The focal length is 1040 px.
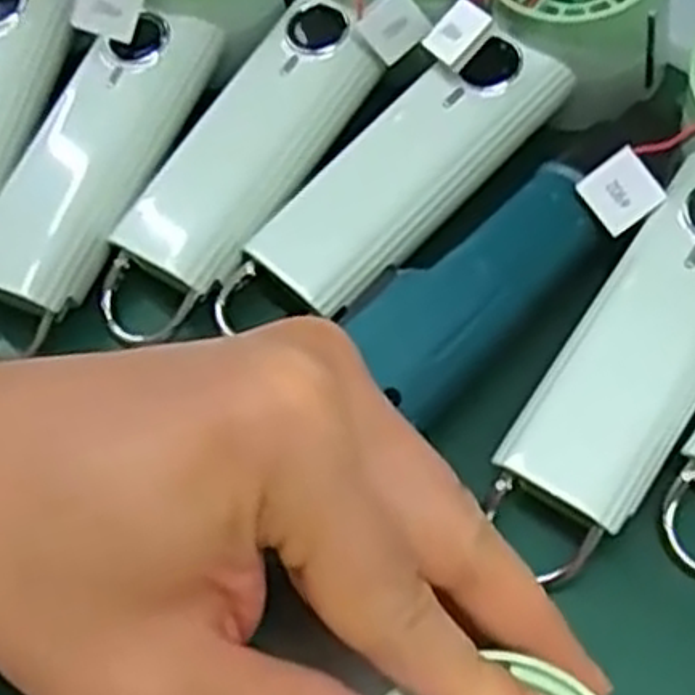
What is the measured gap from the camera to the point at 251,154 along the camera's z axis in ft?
1.14

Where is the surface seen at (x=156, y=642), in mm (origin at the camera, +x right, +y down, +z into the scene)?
(-33, 52, 188)

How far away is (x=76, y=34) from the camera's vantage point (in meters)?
0.36

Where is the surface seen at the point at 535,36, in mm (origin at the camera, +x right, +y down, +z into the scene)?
(61, -101, 335)

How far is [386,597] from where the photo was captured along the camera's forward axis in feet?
0.66

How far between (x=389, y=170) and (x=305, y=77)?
0.05 meters

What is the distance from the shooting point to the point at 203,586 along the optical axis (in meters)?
0.19

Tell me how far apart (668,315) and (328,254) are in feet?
0.35

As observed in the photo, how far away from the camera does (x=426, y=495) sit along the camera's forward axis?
22.3 cm

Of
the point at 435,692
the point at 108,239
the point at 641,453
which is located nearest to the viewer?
the point at 435,692

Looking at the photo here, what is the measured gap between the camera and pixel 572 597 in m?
0.29

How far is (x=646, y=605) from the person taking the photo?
0.946 ft

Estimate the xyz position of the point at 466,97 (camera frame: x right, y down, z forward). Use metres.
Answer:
(0.039, -0.081, 0.337)

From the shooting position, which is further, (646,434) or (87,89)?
(87,89)

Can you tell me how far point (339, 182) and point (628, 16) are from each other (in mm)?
106

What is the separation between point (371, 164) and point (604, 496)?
13.3cm

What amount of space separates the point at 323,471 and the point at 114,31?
22.4cm

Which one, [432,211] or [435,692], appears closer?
[435,692]

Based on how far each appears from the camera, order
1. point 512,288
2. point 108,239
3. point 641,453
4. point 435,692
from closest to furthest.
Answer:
point 435,692 → point 641,453 → point 512,288 → point 108,239

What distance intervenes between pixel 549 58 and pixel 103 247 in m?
0.16

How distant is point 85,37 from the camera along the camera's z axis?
0.36 meters

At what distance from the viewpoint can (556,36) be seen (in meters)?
0.33
